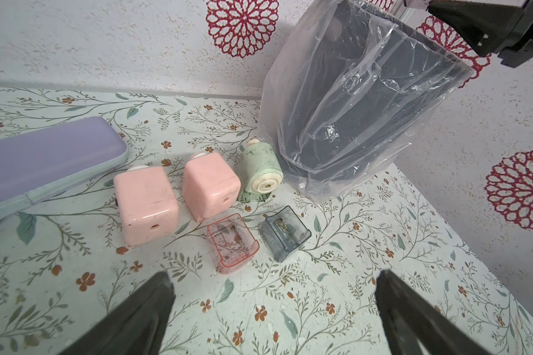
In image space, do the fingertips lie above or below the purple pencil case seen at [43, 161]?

Below

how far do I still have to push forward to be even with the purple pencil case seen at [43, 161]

15.8 centimeters

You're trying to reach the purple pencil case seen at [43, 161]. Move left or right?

Left

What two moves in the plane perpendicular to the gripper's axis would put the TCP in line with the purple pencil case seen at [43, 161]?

Left: 27.0 centimeters / down: 2.7 centimeters

